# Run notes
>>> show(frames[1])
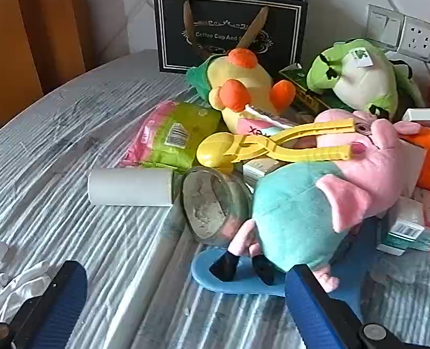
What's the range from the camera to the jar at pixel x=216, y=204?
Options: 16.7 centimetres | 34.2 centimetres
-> 34.2 centimetres
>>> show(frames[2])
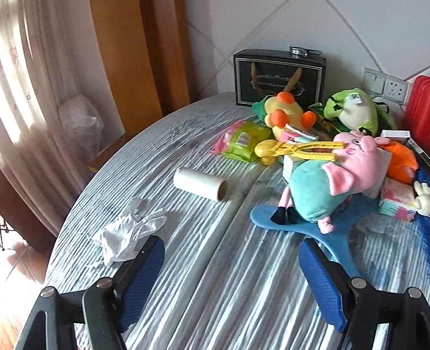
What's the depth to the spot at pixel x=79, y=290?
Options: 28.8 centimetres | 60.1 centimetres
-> 28.8 centimetres
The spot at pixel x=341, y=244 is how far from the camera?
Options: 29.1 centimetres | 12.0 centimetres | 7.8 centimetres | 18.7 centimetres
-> 29.1 centimetres
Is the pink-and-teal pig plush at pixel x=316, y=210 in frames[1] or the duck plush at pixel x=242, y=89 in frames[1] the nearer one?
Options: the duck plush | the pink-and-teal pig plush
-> the pink-and-teal pig plush
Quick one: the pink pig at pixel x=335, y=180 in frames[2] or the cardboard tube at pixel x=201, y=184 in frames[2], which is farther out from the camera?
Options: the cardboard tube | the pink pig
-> the cardboard tube
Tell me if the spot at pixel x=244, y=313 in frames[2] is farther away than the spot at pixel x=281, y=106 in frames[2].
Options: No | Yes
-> No
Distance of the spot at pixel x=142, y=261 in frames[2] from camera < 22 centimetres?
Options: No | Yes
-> Yes
